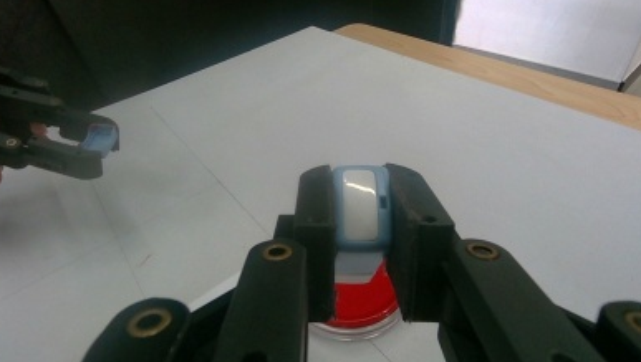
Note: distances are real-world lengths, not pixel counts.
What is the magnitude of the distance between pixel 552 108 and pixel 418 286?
0.35m

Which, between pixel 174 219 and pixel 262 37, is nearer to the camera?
pixel 174 219

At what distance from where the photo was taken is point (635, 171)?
271 millimetres

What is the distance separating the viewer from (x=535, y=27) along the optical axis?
1406mm

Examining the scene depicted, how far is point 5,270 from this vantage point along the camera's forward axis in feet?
0.91

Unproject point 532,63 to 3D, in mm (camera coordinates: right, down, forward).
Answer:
(895, -497, 1488)

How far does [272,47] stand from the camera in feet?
1.77

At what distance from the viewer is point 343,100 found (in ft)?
1.32

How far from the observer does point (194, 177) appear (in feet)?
1.09

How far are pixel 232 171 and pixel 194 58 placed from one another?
0.92 metres

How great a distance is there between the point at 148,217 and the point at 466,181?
26.2 centimetres

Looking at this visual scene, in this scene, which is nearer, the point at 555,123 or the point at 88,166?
the point at 88,166

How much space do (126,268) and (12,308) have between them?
0.08m

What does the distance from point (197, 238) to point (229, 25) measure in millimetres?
1019

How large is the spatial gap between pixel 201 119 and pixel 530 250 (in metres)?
0.34

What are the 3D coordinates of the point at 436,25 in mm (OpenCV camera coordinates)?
(425, -571, 1298)

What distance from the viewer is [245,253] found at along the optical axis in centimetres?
26.0

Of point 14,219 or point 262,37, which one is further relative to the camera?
point 262,37

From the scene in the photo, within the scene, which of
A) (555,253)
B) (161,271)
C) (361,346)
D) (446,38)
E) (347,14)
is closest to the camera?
(361,346)

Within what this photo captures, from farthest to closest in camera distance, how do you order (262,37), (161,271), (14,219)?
(262,37)
(14,219)
(161,271)

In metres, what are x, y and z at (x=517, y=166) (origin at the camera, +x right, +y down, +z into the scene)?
(0.161, -0.012, 0.291)

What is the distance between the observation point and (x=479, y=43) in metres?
1.61

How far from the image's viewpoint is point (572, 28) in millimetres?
1327
